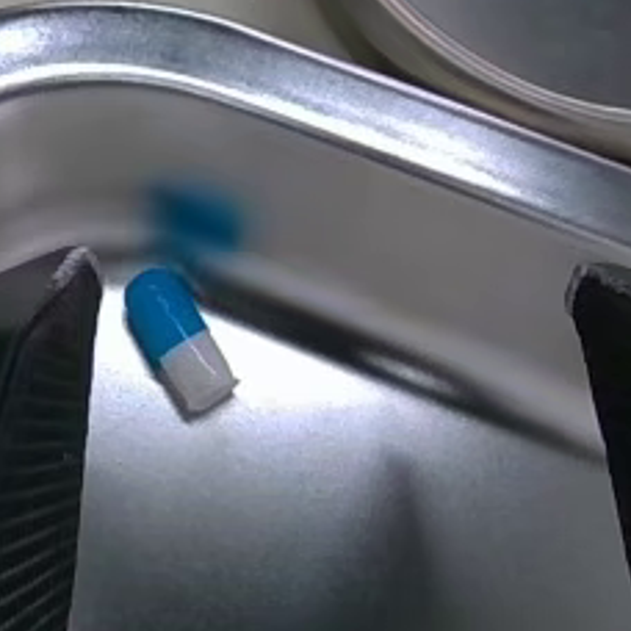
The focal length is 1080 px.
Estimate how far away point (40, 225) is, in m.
0.13
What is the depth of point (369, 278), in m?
0.14
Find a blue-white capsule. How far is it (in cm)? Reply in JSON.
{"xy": [172, 333], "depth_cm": 13.6}
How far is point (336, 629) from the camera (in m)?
0.13
